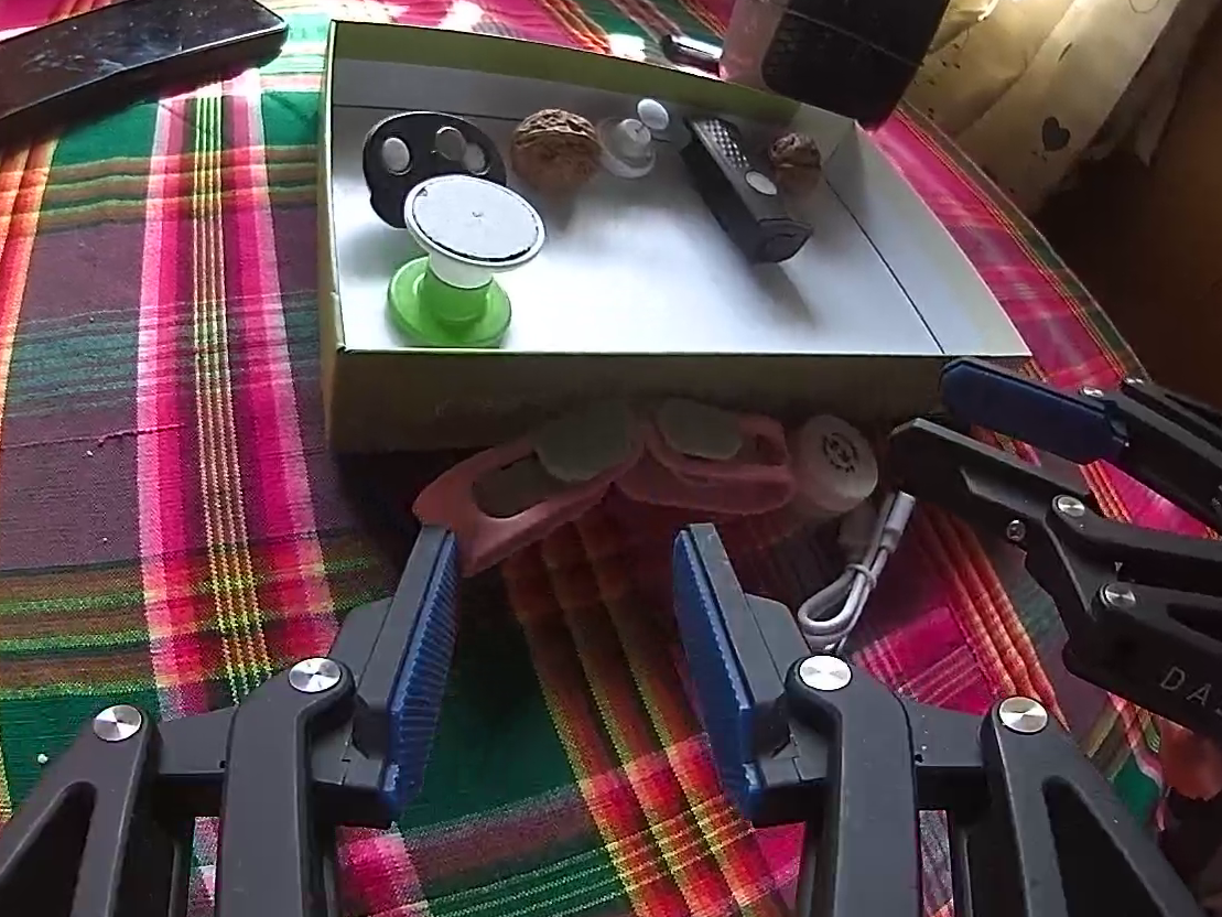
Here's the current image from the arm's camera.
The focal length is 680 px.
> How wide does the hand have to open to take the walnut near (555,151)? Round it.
approximately 3 cm
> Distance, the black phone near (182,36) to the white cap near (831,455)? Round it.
approximately 27 cm
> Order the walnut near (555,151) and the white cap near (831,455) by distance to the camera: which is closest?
the white cap
